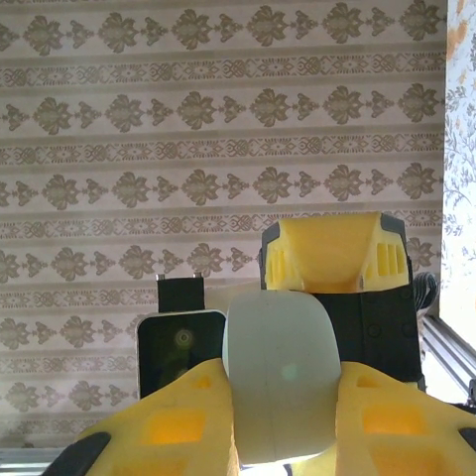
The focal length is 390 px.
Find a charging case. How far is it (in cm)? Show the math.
Position in the image: (282, 372)
Endpoints: (231, 383), (340, 365)
Span in pixels = √((340 − 231)² + (383 − 365)²) = 110 px
Actual span ≈ 2.5 cm
Depth = focal length × actual span / span in pixels = 390 × 2.5 / 110 = 8.9 cm
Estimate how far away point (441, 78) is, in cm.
69.8
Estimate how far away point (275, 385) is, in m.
0.087
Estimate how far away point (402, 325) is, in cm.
16.9
